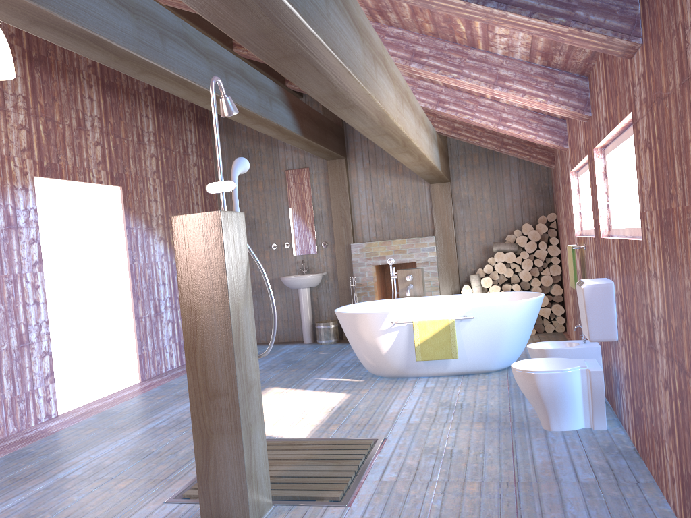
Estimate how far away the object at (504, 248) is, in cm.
734.2
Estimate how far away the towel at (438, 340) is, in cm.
523.7
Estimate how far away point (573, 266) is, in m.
5.027
